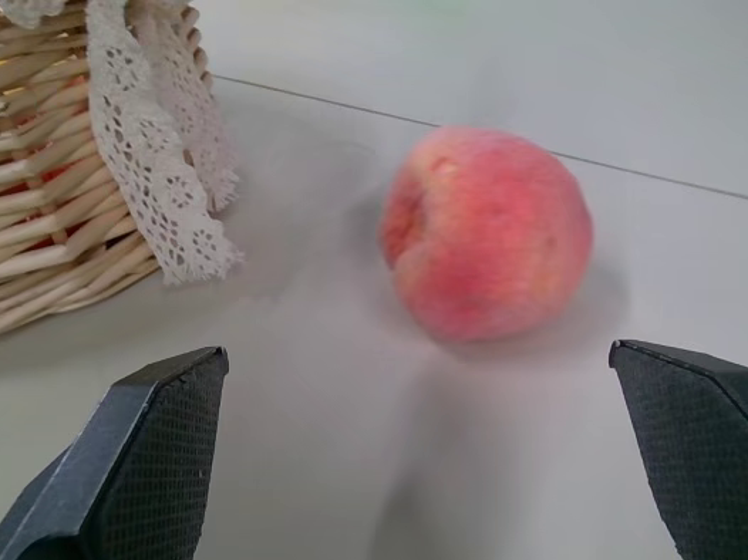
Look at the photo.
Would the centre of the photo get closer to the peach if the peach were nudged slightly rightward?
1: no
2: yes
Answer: 1
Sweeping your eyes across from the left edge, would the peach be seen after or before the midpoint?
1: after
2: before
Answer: 1
